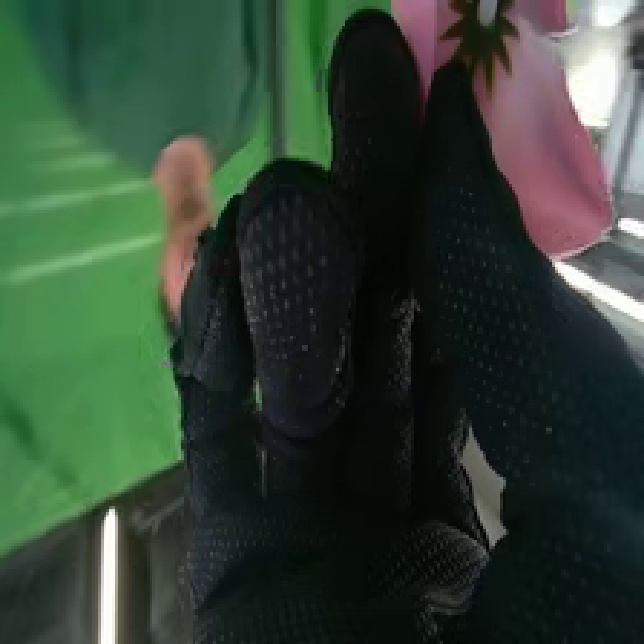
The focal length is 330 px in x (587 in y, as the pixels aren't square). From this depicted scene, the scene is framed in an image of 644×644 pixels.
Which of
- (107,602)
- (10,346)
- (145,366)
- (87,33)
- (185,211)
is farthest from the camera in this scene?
(107,602)

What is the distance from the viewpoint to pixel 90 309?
111.1 centimetres

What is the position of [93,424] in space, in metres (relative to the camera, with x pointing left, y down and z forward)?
(0.861, 0.218, 1.196)

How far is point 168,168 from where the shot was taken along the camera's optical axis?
2.487ft

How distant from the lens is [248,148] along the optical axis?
119.8 cm

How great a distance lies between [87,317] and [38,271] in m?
0.153

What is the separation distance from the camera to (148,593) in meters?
2.104

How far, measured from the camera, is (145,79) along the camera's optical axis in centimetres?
67.8

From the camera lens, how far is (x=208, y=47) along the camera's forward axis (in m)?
0.744

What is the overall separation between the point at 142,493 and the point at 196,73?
234.8 centimetres

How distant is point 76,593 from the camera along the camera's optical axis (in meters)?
1.996

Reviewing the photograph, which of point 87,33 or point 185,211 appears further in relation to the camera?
point 185,211

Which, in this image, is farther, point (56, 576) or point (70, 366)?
point (56, 576)

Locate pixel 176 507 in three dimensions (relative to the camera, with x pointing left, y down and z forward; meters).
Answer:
(1.132, 0.806, 2.468)

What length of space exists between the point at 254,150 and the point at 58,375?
804 millimetres

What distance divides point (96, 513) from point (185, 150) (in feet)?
7.399

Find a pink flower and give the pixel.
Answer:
(544, 136)

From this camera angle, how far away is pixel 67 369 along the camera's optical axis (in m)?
1.113
